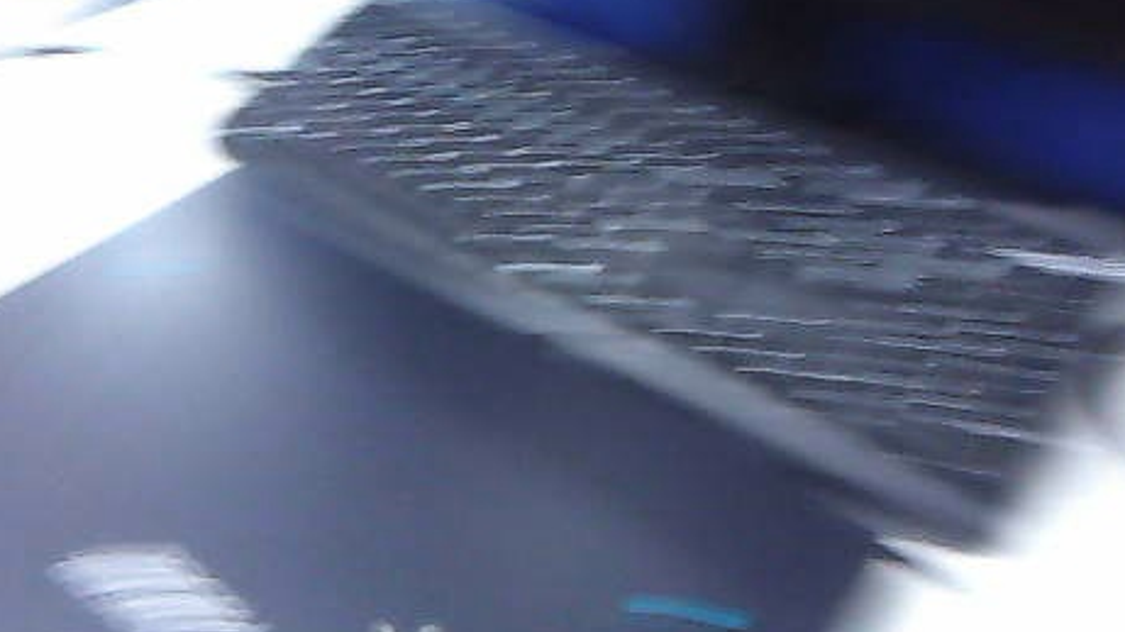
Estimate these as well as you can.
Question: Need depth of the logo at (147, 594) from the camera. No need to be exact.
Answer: 34 centimeters

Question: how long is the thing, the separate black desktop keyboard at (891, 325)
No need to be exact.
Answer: 39 centimeters

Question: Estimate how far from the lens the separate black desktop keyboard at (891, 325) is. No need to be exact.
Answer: 43 centimeters

